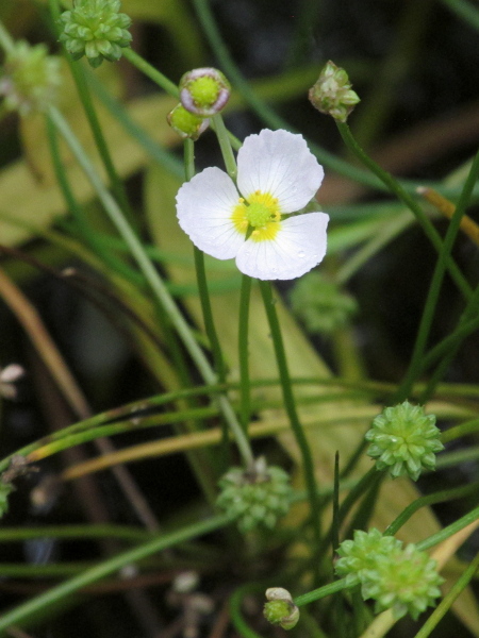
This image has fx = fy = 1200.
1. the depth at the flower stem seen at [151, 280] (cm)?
About 15.1 cm
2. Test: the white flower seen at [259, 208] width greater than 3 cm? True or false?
False
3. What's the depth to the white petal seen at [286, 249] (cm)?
About 12.0 cm
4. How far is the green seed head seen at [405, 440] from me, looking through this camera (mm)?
About 119 mm
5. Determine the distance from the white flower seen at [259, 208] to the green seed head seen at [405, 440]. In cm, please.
About 2.8 cm
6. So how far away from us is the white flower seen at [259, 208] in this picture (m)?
About 0.122 m
